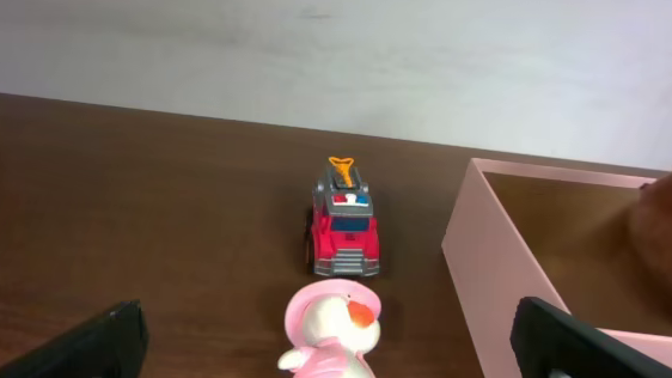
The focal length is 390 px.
> Out of the truck at column 343, row 232 and the spot at pixel column 640, row 336, which is closer in? Tell me briefly.
Going with the spot at pixel column 640, row 336.
> Out of the spot at pixel column 531, row 41 and the spot at pixel column 251, row 280, which is closer in? Tell me briefly.
Going with the spot at pixel column 251, row 280.
> Out of the spot at pixel column 245, row 169 and the spot at pixel column 523, row 86, which is closer in? Tell me briefly.
Going with the spot at pixel column 245, row 169.
> Out of the spot at pixel column 453, row 306 and the spot at pixel column 245, row 104, which is closer in? Tell me briefly.
Going with the spot at pixel column 453, row 306.
> how far the truck at column 343, row 232 from the spot at pixel column 245, row 104
Give it in mm. Tell me briefly.
They're about 369 millimeters apart.
> how far is the spot at pixel column 640, row 336 from the spot at pixel column 453, row 306 in real life
Give it in mm. Tell me briefly.
Approximately 152 millimeters.
